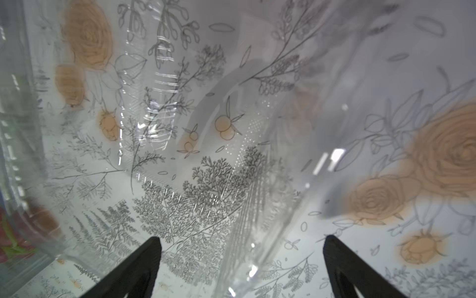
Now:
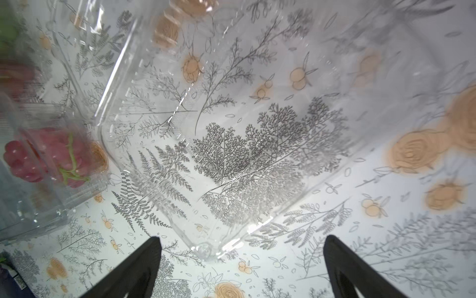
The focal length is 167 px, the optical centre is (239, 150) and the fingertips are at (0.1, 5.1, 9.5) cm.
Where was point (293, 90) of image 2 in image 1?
[223, 141]
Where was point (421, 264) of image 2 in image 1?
out of view
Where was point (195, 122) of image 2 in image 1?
[129, 181]
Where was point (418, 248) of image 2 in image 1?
out of view
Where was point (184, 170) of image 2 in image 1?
[132, 231]
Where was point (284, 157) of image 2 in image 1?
[231, 214]
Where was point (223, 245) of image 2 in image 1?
out of view
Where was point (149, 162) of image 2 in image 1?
[98, 225]
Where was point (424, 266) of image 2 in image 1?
out of view
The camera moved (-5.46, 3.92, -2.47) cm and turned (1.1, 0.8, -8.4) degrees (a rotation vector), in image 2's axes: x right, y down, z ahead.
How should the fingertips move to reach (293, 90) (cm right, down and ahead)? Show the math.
Match in image 1: (223, 141)
Lens distortion: small
Without the rotation = (223, 141) rotated by (-1.1, -0.8, 8.4) degrees = (222, 142)
Parallax in x = 222 − 293 = -71 px
Pixels from centre = 222 − 239 = -17 px
Depth = (focal length × move right − pixels from centre × move ahead) / parallax = (167 × (-5.46) − (-17) × (-2.47)) / (-71) = (-911.82 − 41.99) / (-71) = -953.81 / (-71) = 13.4 cm
Right of the camera ≈ 4.3 cm
Down from the camera ≈ -4.4 cm
From the fingertips = (right, down, depth) − fingertips = (4.3, -4.4, 13.4) − (0.1, 5.1, 9.5) = (4.2, -9.5, 3.9) cm
Would closing now pinch that exact spot? no
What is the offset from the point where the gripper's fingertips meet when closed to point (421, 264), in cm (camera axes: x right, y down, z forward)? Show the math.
Match in image 1: out of view, so can't triangulate
Estimated depth ≈ 13.9 cm
Right of the camera ≈ 15.2 cm
Down from the camera ≈ 8.9 cm
From the fingertips = (right, down, depth) − fingertips = (15.2, 8.9, 13.9) − (0.1, 5.1, 9.5) = (15.1, 3.8, 4.4) cm
Would closing now pinch that exact spot? no
